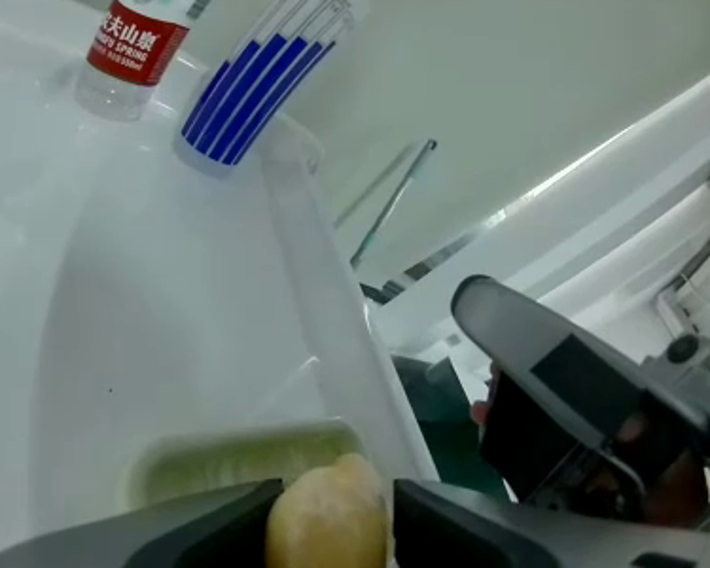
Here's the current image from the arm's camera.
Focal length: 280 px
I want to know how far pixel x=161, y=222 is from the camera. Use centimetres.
About 16.2 cm.

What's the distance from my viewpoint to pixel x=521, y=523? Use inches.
About 1.8 in.

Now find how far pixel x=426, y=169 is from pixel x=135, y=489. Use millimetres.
About 793 mm.

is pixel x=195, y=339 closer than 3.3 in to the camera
No.

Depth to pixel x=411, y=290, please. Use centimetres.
About 111.8 cm.

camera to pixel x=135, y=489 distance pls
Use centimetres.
About 5.8 cm.

